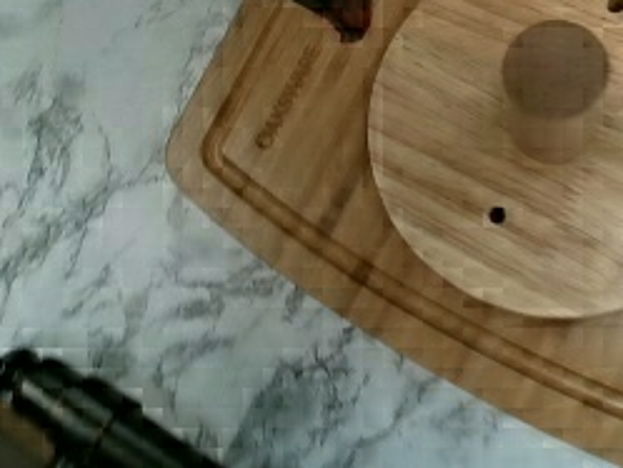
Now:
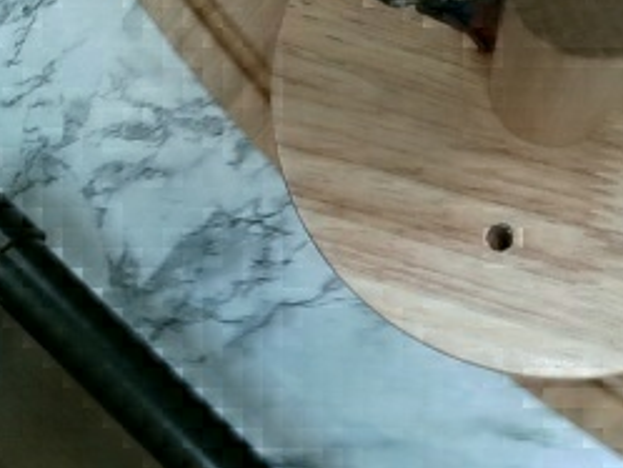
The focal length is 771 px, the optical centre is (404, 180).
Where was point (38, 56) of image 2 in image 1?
[93, 263]
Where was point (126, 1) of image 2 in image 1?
[167, 197]
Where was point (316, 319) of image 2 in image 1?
[397, 449]
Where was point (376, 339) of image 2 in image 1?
[455, 454]
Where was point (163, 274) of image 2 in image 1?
[242, 441]
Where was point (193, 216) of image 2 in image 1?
[260, 377]
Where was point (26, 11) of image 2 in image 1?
[77, 226]
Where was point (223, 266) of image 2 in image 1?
[297, 418]
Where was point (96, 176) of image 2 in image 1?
[162, 360]
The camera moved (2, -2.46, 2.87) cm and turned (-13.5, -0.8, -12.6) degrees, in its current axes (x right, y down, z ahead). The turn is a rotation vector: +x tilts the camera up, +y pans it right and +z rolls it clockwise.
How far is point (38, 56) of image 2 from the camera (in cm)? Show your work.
In image 1: (93, 263)
Lens distortion: small
With the camera's turn undone = (93, 263) rotated by (13.5, 0.8, 12.6) degrees = (111, 12)
Shift in x = 111 - 38 = 73 px
Pixels from centre = 111 - 404 = -293 px
Depth = (focal length × move right - pixels from centre × move ahead) / shift = (771 × 2 - (-293) × 2.87) / 73 = (1542 - (-840.91)) / 73 = 2382.91 / 73 = 32.6 cm
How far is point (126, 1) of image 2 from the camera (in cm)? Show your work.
In image 1: (167, 197)
Lens distortion: small
With the camera's turn undone = (167, 197) rotated by (13.5, 0.8, 12.6) degrees = (194, -39)
Shift in x = 194 - 126 = 68 px
Pixels from centre = 194 - 404 = -210 px
Depth = (focal length × move right - pixels from centre × move ahead) / shift = (771 × 2 - (-210) × 2.87) / 68 = (1542 - (-602.7)) / 68 = 2144.7 / 68 = 31.5 cm
